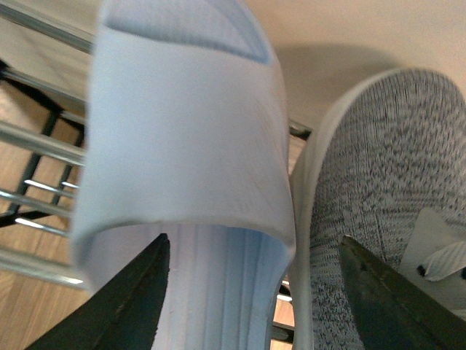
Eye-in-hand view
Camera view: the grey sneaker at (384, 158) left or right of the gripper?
Right
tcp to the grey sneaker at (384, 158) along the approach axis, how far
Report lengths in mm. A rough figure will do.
35 millimetres
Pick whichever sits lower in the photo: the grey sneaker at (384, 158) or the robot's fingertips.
The robot's fingertips
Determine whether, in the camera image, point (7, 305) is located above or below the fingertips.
Below
